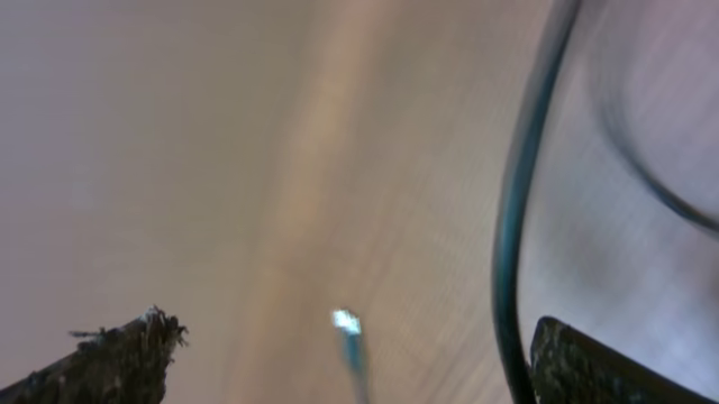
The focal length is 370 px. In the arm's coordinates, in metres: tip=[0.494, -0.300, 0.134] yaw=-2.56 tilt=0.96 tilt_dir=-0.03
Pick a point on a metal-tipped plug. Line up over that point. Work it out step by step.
Metal-tipped plug: pixel (345, 321)
Where the gripper would land: (567, 281)
Gap right in the picture ~ -0.188 m
Gap up in the picture ~ -0.059 m
Picture right, in the arm's axes = (cos(yaw), sin(yaw)) = (cos(-2.56), sin(-2.56)) = (-0.836, -0.549)
Picture up, in the arm's axes = (-sin(yaw), cos(yaw)) = (0.549, -0.836)
Move = gap right * picture right + gap up * picture up = -0.188 * (-0.836, -0.549) + (-0.059) * (0.549, -0.836) = (0.125, 0.153) m
New position = tip + move = (0.494, -0.300) + (0.125, 0.153) = (0.619, -0.147) m
Length of the move = sqrt(0.125**2 + 0.153**2) = 0.198 m
Lined up before moving (within 0.02 m)? 0.198 >= 0.02, so no
